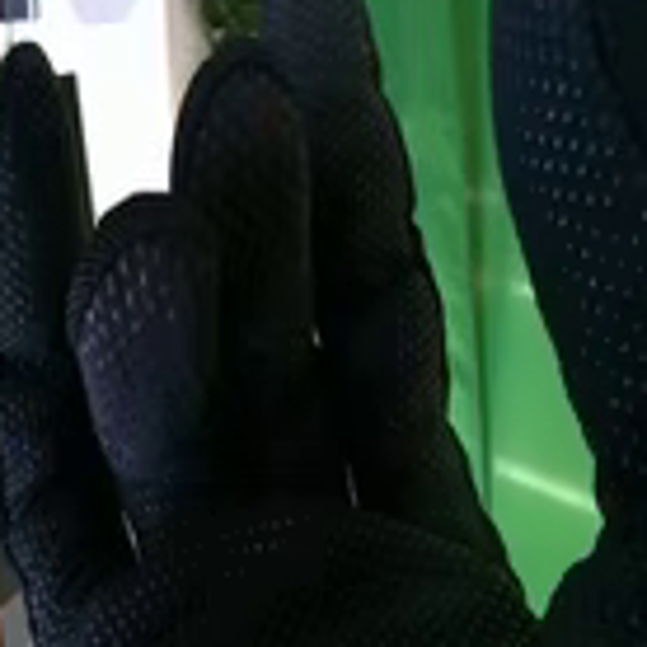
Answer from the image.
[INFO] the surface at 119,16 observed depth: 3.080 meters
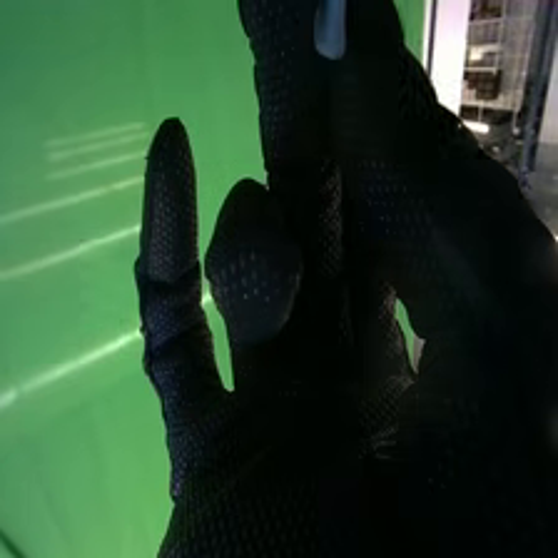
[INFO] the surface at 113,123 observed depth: 0.631 meters
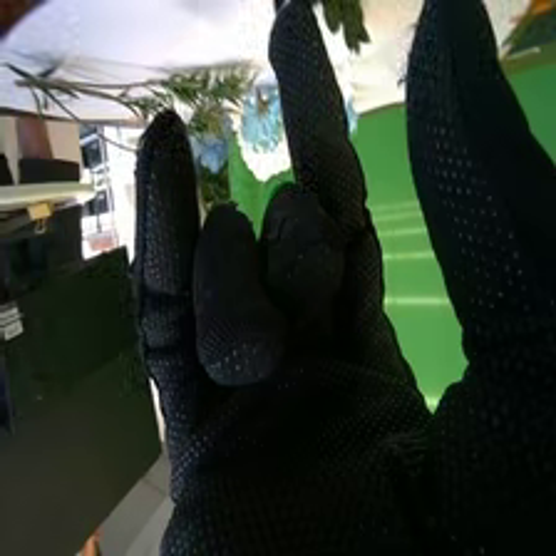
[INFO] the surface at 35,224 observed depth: 0.600 meters
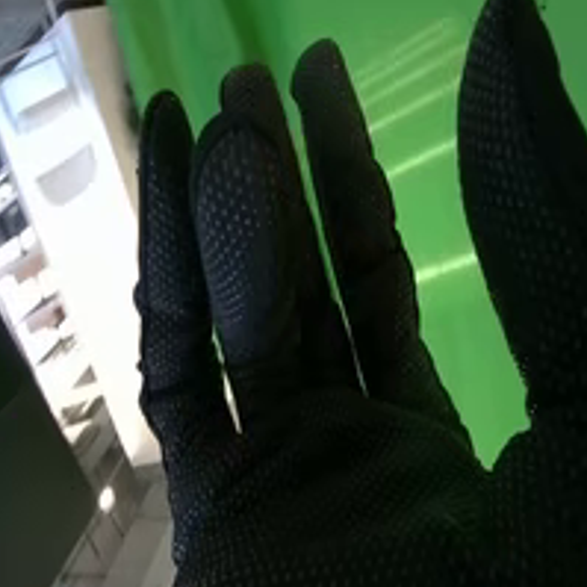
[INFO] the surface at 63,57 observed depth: 2.847 meters
